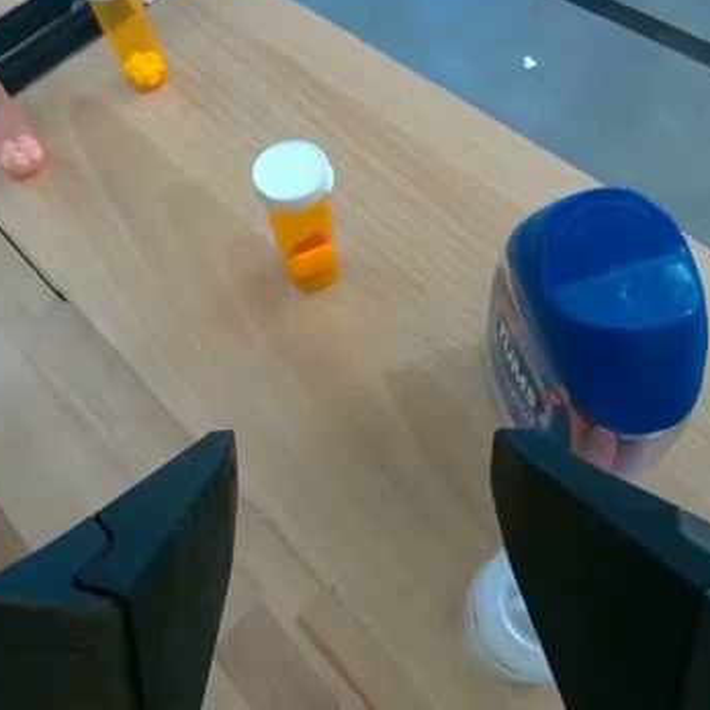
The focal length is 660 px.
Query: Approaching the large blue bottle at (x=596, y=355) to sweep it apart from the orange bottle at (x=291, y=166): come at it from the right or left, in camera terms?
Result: Left.
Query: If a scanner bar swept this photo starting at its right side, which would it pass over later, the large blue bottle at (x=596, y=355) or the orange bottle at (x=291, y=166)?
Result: The orange bottle.
